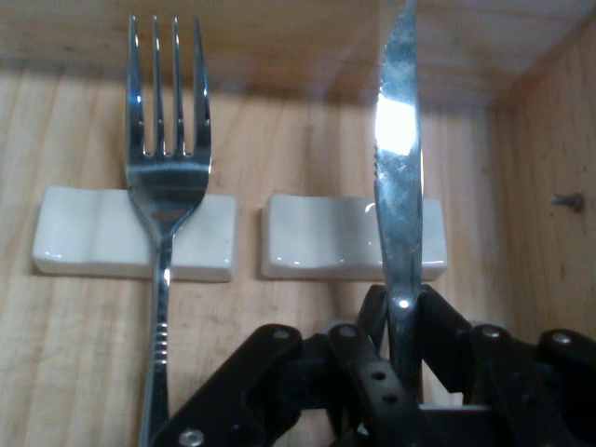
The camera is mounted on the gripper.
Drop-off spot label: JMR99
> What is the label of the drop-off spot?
The drop-off spot is labelled JMR99.
> How far does the camera sit from the knife @ (399, 168)? Give it in inches. Round it. Digits only.
7
> What's the distance to the fork @ (169, 186) from the camera position? Give it in inches. Round it. Digits only.
9
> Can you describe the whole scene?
A shiny fork lies across a white rest on the left, and a knife is held by a black gripper over a second white rest on the right. They are on a light wooden surface with wooden walls at the back and right. A small metal screw or similar piece sticks out of the right wall.
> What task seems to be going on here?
The gripper seems to be picking up a knife from a white rest or placing it there.
> Estimate the camera's range to the spot at (519, 421). Give it in inches. Round it. Digits only.
4
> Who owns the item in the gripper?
I can't tell from the photo.
